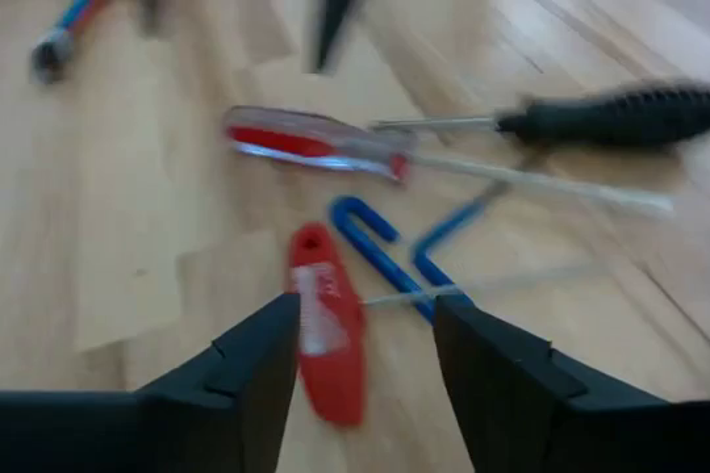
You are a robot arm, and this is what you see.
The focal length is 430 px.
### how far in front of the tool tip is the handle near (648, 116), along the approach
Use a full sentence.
Only counting the approach direction, the handle near (648, 116) is forward of the fingertip plane by 10.0 cm.

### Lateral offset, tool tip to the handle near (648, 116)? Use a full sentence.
The left/right gap between the gripper fingers and the handle near (648, 116) measures 13.2 cm right.

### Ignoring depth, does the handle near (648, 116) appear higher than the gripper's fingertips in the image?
Yes.

